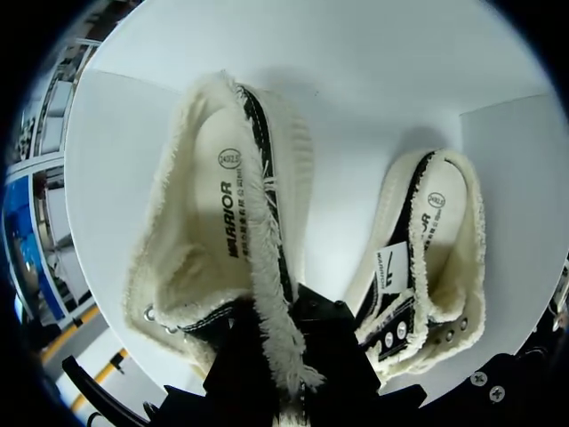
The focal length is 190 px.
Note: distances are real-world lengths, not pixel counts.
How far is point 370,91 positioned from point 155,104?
0.254m

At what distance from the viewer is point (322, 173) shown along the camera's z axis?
6.04 inches

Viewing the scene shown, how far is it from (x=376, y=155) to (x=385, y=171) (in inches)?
0.61

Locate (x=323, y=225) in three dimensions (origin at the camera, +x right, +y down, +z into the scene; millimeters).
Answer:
(30, 6, 166)

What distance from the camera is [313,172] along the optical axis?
6.03 inches

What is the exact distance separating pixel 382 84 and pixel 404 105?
0.027 metres

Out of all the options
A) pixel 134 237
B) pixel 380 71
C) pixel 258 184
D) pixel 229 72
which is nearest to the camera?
pixel 258 184

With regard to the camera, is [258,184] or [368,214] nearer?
[258,184]

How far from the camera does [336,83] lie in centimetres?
13.1

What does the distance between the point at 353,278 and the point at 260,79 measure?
21.5 centimetres

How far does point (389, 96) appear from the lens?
0.402 feet

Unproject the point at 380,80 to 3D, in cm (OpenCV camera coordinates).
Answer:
(8.2, -12.5, 12.1)

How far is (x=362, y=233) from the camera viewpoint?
160 mm

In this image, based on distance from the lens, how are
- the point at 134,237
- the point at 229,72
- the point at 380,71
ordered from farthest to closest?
the point at 134,237
the point at 229,72
the point at 380,71

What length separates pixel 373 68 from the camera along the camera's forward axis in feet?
0.392

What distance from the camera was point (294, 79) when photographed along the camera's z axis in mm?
138

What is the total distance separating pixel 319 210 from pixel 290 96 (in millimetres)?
107

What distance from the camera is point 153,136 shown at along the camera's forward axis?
0.175 m

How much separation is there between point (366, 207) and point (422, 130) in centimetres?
9.3

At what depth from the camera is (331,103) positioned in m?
0.136

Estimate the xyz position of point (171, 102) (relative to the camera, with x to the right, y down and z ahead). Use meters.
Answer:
(-0.142, -0.140, 0.159)

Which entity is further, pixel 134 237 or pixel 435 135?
pixel 134 237

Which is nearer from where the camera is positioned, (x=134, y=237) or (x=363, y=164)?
(x=363, y=164)
